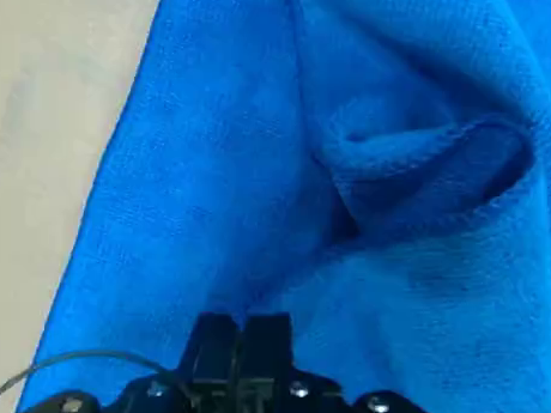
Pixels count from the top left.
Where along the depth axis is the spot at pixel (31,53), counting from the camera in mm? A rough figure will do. 156
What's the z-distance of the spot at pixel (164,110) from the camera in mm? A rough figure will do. 160
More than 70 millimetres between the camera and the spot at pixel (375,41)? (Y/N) Y
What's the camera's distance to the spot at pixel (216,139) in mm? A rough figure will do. 162
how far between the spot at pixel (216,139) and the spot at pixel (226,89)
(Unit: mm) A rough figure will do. 18
